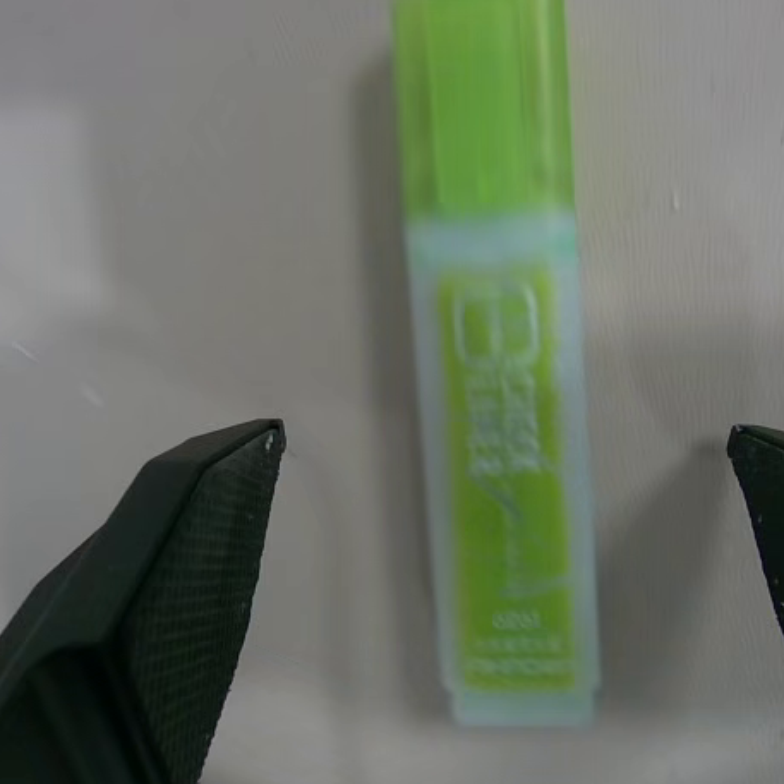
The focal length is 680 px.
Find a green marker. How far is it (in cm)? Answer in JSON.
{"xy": [482, 69], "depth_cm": 8.3}
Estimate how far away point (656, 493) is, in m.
0.106
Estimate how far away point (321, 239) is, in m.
0.108
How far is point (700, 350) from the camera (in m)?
0.103
